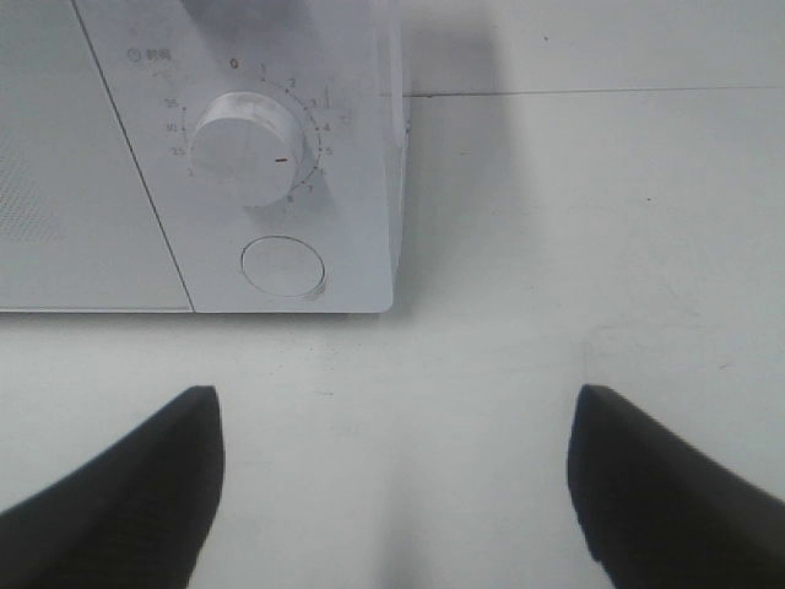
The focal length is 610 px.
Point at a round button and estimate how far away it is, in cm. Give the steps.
Location: (283, 265)
Opposite edges: (242, 262), (325, 271)
Size in the image = sqrt((325 - 242)**2 + (271 - 262)**2) = 83 px
Actual size ~ 3.5 cm
Depth = focal length * actual size / size in the image = 610 * 3.5 / 83 = 25.7 cm
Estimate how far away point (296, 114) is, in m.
0.213
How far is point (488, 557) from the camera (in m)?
0.214
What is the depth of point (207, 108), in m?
0.210
